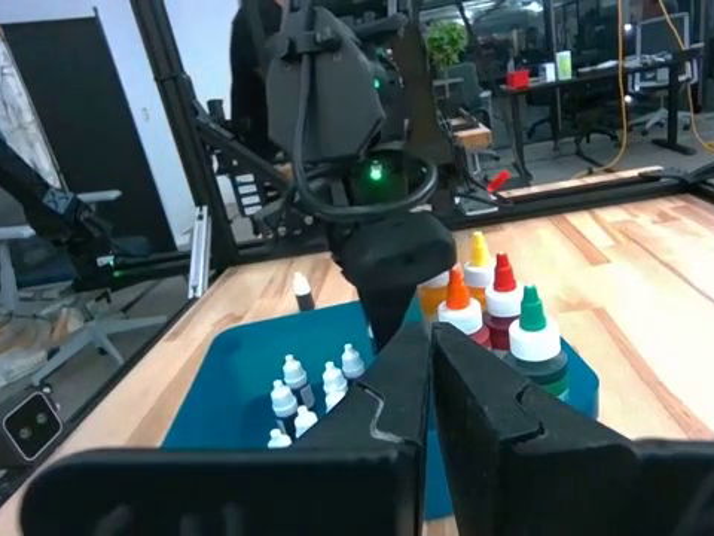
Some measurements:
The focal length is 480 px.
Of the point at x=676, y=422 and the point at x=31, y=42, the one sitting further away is the point at x=31, y=42.
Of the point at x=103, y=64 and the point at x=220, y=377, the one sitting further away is the point at x=103, y=64.
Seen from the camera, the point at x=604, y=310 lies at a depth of 44.3 centimetres.
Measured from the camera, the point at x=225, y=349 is 41.5 centimetres away.
